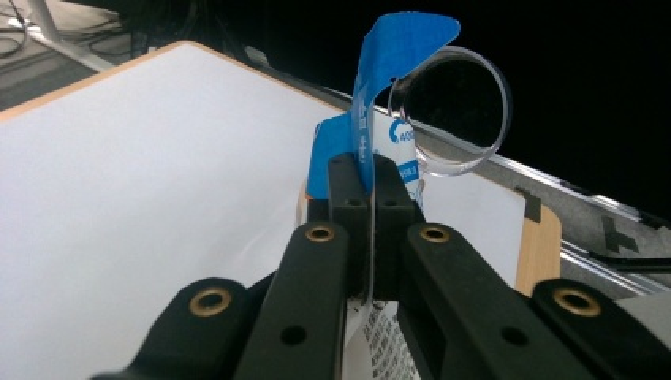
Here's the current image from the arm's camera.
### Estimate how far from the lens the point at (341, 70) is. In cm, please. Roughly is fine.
135 cm.

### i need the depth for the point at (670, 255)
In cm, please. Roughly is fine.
132 cm.

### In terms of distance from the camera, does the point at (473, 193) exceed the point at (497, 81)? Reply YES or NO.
YES.

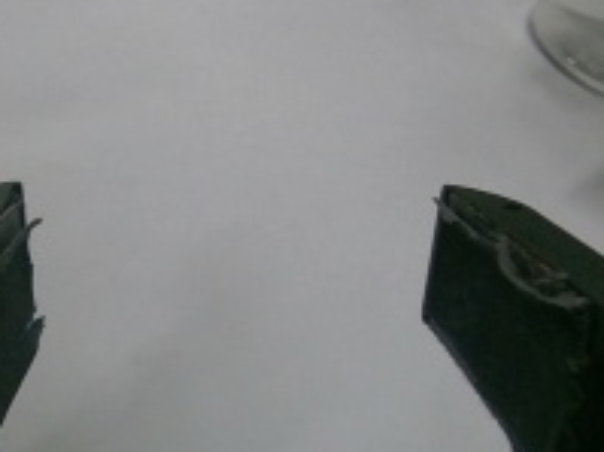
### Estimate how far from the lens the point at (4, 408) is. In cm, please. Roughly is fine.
8 cm.

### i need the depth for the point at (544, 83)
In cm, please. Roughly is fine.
30 cm.

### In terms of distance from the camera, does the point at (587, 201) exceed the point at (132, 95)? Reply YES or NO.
YES.

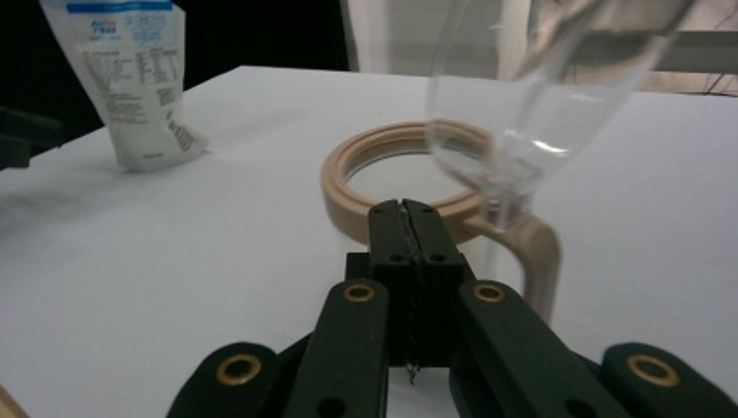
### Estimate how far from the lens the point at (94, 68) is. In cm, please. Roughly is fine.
33 cm.

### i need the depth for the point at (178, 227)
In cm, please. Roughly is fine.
30 cm.

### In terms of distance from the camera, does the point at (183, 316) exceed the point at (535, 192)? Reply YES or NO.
NO.

